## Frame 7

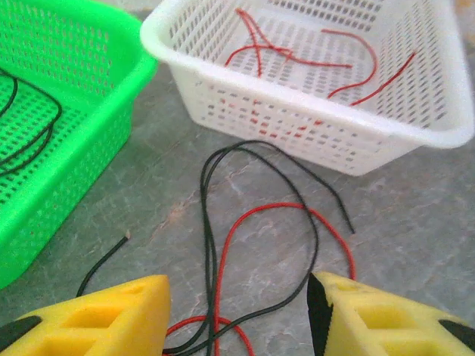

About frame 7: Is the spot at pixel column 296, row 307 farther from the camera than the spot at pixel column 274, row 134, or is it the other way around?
The spot at pixel column 274, row 134.

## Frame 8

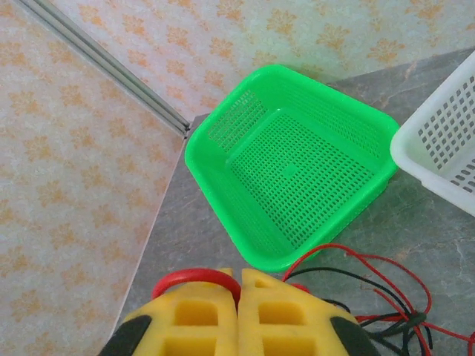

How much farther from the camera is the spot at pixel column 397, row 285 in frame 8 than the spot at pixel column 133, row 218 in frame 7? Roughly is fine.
11 centimetres.

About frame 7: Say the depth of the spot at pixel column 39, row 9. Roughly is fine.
About 26 centimetres.

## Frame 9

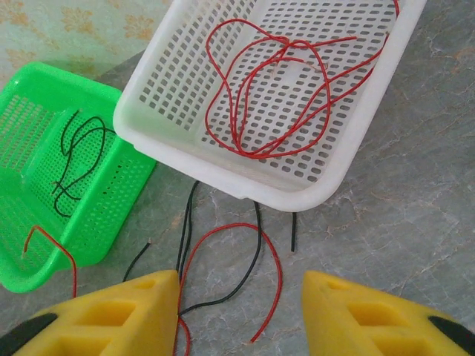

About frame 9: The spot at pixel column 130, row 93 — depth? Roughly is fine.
About 33 centimetres.

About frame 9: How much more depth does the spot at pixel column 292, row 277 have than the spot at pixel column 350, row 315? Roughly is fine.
About 22 centimetres.

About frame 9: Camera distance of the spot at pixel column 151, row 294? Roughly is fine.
About 7 centimetres.

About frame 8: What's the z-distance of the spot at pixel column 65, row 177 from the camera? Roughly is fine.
About 63 centimetres.

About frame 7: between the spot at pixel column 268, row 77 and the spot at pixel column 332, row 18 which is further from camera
The spot at pixel column 332, row 18.

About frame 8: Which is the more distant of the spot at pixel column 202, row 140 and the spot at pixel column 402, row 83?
The spot at pixel column 202, row 140.

